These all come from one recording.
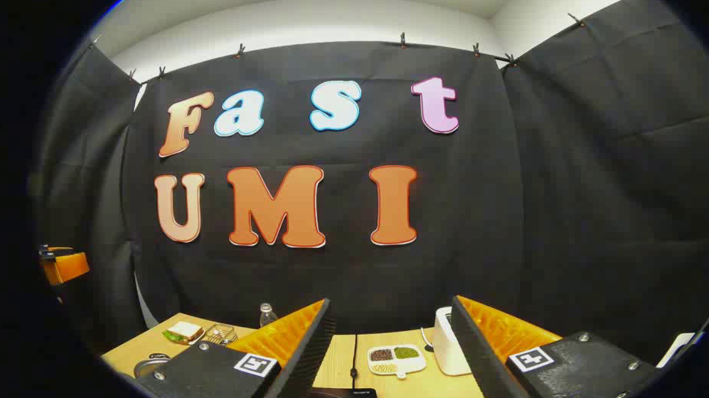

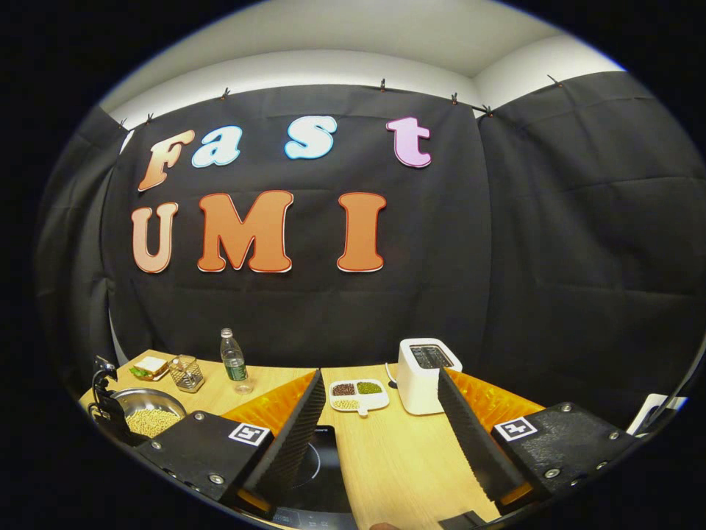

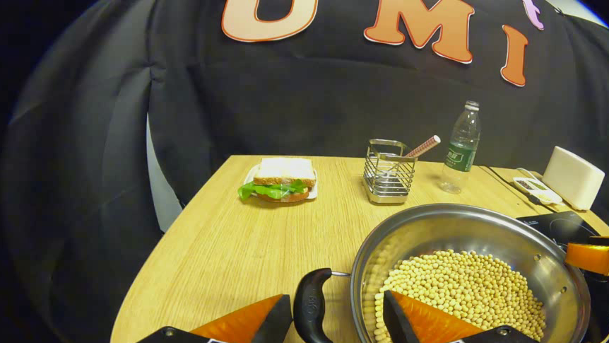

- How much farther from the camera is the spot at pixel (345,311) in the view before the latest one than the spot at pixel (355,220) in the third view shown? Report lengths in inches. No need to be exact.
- 17 inches
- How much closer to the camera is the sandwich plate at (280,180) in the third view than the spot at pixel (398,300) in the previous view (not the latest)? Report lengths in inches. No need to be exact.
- 16 inches
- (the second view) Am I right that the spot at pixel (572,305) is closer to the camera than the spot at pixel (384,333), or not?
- yes
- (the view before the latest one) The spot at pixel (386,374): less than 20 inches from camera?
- no
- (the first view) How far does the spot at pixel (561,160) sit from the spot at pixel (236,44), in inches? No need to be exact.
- 62 inches
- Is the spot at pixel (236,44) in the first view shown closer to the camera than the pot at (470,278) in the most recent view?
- no
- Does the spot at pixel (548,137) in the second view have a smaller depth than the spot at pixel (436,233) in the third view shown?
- no
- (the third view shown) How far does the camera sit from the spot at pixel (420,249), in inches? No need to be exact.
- 9 inches
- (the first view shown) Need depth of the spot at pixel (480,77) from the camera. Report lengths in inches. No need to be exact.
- 32 inches
